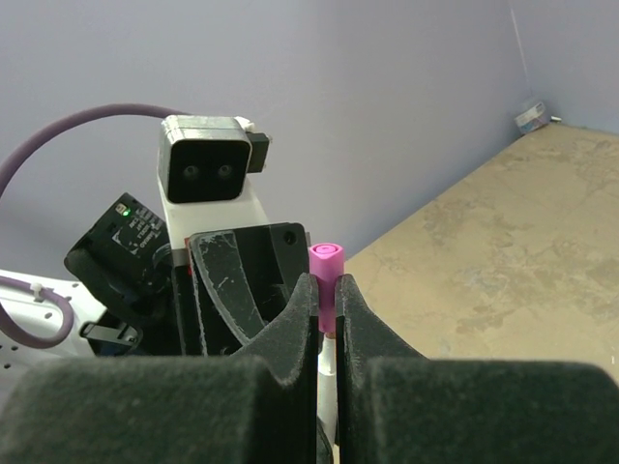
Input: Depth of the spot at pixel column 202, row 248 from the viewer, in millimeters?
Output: 206 millimeters
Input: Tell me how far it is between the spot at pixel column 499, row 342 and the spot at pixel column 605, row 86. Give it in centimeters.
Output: 46.8 centimeters
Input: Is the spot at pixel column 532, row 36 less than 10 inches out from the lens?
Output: No
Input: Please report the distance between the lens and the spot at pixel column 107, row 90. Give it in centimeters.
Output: 59.4 centimeters
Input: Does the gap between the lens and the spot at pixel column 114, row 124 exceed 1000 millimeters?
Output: No
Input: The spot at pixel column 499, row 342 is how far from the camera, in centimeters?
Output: 47.8 centimeters
